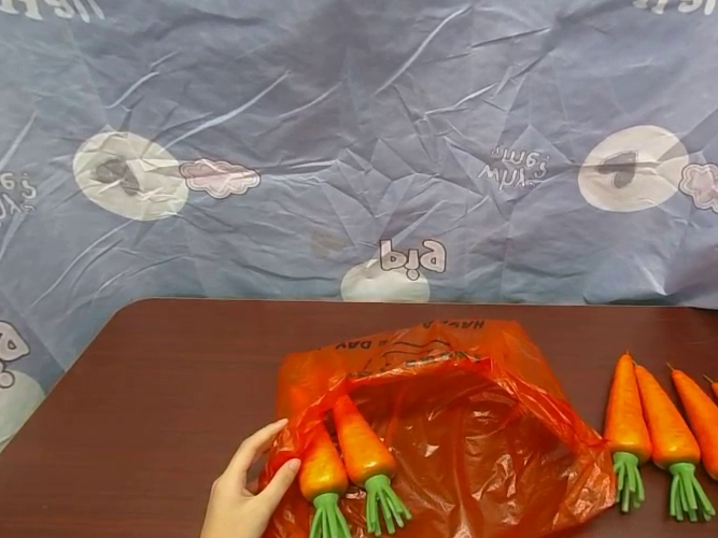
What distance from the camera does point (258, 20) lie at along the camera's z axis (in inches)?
20.30

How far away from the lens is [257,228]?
741mm

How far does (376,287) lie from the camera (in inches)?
31.04

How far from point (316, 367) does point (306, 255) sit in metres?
0.251

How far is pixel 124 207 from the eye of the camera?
0.728 metres

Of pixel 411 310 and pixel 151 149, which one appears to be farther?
pixel 411 310

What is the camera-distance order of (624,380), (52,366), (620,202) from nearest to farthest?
(624,380), (620,202), (52,366)

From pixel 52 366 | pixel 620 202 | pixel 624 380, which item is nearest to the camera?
pixel 624 380

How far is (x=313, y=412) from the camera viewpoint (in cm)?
46.9

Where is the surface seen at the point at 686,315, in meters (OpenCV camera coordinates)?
(0.461, 0.072, 0.655)

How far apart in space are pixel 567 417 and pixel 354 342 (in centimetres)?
25.6

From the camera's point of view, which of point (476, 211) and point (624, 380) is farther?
point (476, 211)

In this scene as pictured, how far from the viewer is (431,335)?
56.5 cm

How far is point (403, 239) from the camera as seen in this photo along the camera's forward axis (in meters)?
0.716

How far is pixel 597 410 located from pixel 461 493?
19.1cm

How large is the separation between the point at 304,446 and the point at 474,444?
17.4 centimetres

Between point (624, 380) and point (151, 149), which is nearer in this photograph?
point (624, 380)

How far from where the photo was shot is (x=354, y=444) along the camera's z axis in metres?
0.490

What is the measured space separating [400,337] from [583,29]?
411 millimetres

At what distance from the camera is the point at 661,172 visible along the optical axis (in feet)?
1.950

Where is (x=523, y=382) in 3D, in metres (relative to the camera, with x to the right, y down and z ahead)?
(0.153, 0.118, 0.453)

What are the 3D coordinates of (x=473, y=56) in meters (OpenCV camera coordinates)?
(0.123, -0.249, 0.543)

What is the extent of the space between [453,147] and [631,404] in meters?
0.383
